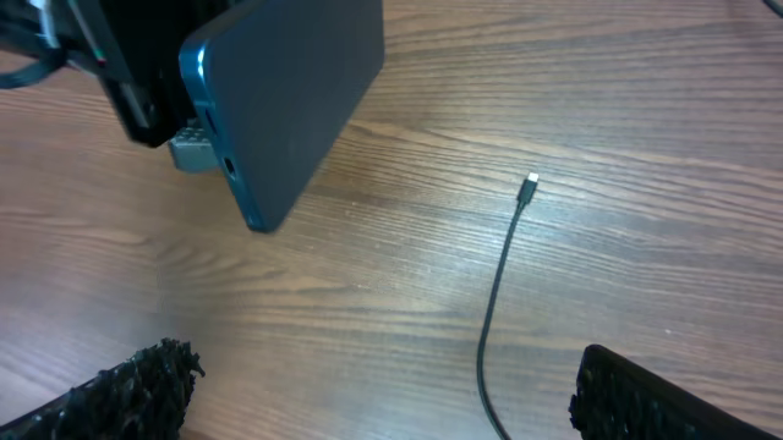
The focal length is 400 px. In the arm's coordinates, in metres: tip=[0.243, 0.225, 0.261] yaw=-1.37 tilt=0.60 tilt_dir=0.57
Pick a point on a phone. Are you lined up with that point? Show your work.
Phone: pixel (282, 61)
Going straight down, the gripper lands at: (462, 295)
Gap right in the image ~ -0.054 m
Gap up in the image ~ 0.105 m
Image right, in the arm's axes = (cos(yaw), sin(yaw)) = (cos(-1.37), sin(-1.37)) = (0.199, -0.980)
Image up, in the arm's axes = (-sin(yaw), cos(yaw)) = (0.980, 0.199)
Move = gap right * image right + gap up * image up = -0.054 * (0.199, -0.980) + 0.105 * (0.980, 0.199) = (0.092, 0.074) m
Target = tip + move = (0.243, 0.225) + (0.092, 0.074) = (0.335, 0.299) m
Distance to move = sqrt(0.092**2 + 0.074**2) = 0.118 m
Lined up (within 0.02 m)? 0.118 >= 0.02, so no
